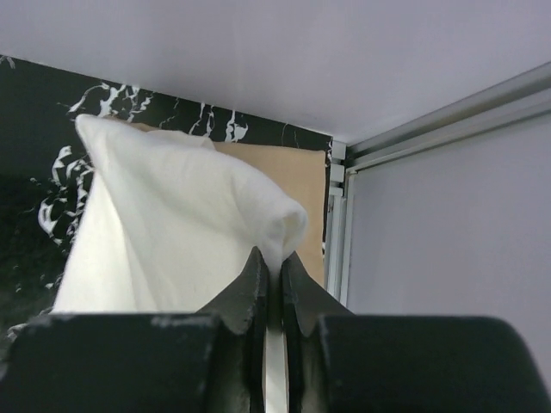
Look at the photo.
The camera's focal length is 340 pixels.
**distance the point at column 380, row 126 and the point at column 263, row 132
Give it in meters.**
Approximately 0.131 m

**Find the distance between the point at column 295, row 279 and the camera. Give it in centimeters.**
Approximately 10.4 cm

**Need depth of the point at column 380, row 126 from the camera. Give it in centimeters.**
Approximately 37.1 cm

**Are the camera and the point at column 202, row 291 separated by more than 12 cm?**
Yes

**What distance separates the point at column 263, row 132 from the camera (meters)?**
Approximately 0.377 m

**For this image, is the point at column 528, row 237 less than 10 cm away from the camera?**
No

